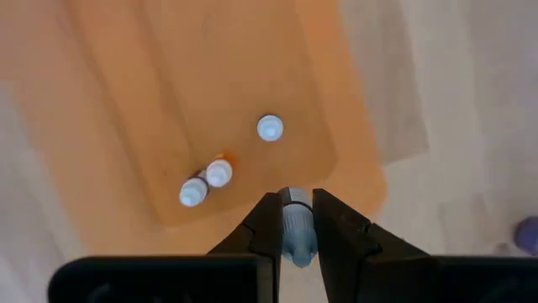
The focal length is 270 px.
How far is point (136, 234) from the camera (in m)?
0.229
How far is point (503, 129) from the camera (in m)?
0.225
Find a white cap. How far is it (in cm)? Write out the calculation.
Pixel: (270, 123)
Endpoints: (257, 128), (282, 128)
Apparent size = 282 - 257 = 25 px
Real size ≈ 1.7 cm
Depth = focal length · real size / apparent size = 270 · 1.7 / 25 = 18.4 cm
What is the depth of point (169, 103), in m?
0.209
